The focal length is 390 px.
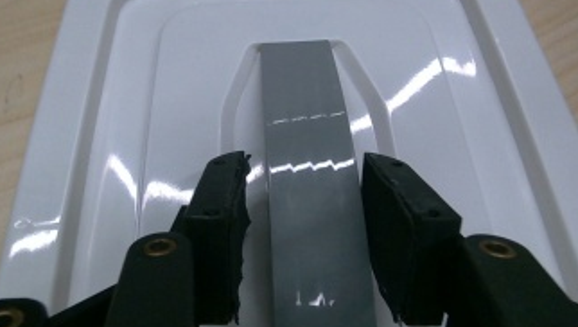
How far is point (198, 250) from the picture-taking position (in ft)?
0.240

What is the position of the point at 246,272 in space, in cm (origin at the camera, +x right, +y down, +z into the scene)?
(-1.1, 2.7, 9.8)

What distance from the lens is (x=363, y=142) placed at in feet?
0.438

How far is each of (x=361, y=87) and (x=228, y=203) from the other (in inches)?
3.35

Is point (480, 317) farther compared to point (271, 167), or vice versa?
point (271, 167)

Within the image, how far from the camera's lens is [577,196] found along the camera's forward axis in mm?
130

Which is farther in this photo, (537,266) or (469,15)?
(469,15)

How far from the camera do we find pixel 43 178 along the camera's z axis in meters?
0.116

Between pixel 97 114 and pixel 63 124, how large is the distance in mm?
12

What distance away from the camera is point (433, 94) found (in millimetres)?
144

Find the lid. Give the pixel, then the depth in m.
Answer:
(113, 132), 0.129 m

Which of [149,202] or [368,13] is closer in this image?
[149,202]

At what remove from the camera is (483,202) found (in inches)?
5.03

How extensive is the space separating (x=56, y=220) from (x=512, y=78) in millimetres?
161

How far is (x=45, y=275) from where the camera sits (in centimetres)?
10.4

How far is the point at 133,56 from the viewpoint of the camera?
5.59 inches

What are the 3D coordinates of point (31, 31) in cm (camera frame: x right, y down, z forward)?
(-10.2, -5.2, 15.0)

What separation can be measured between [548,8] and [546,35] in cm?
1.5

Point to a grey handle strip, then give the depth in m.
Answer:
[304,105], 0.118 m
